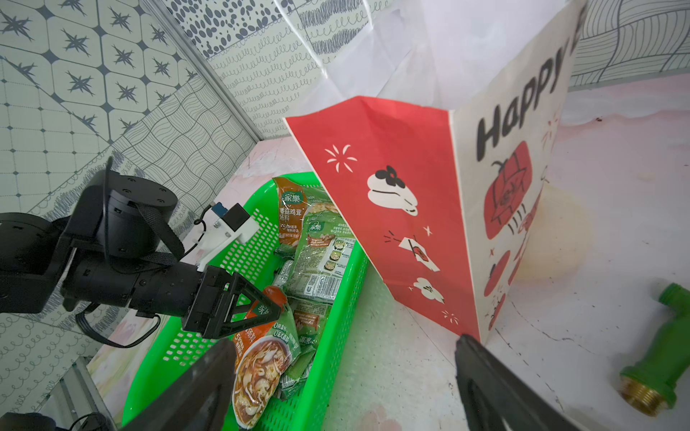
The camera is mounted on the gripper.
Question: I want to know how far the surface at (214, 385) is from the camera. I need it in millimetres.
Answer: Its depth is about 82 millimetres.

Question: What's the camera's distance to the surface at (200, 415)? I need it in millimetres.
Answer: It's 79 millimetres away.

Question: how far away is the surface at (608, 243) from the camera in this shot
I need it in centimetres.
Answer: Estimated at 26.1 centimetres.

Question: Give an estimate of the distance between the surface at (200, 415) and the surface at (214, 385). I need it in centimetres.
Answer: Somewhere around 0.8 centimetres.

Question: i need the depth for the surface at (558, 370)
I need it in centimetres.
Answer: The depth is 22.2 centimetres.

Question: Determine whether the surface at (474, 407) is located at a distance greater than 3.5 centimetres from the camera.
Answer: Yes

